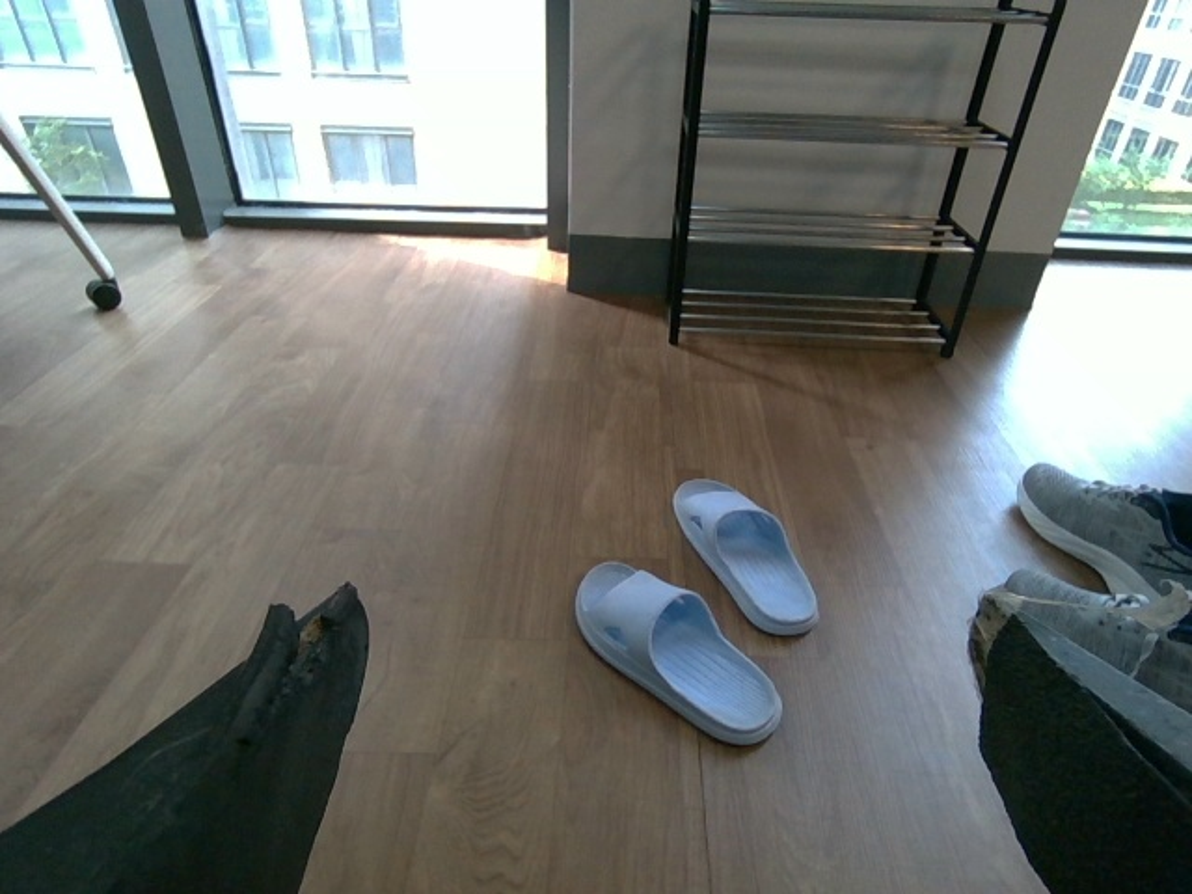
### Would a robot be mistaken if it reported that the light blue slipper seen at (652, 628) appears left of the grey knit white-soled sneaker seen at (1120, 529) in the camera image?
no

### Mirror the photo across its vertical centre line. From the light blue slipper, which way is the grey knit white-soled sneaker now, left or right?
left

